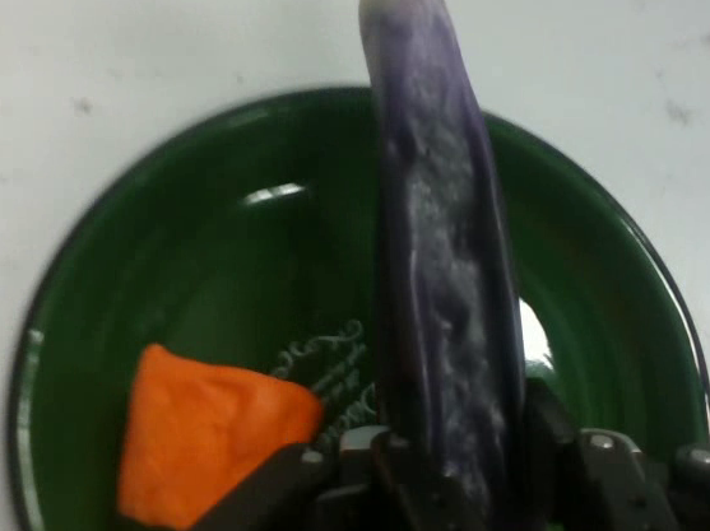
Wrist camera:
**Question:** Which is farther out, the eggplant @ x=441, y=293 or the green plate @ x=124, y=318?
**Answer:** green plate

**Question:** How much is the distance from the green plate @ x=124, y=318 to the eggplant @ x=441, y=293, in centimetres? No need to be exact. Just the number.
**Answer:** 14

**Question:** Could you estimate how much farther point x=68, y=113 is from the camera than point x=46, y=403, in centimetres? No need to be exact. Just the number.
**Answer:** 6

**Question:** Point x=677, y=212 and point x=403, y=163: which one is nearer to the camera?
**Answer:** point x=403, y=163

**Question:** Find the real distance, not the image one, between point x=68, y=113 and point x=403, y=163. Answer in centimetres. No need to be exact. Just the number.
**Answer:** 18

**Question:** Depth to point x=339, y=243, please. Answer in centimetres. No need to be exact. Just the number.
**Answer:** 29

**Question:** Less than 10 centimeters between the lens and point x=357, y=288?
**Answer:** no

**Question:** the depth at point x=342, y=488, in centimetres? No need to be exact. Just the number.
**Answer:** 13

